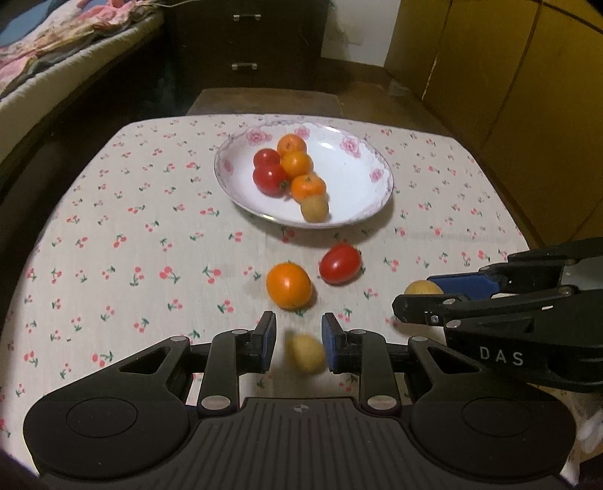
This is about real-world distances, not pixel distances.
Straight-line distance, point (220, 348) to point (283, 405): 3.9 cm.
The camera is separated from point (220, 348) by 9.1 cm.
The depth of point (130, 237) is 23.5 cm.
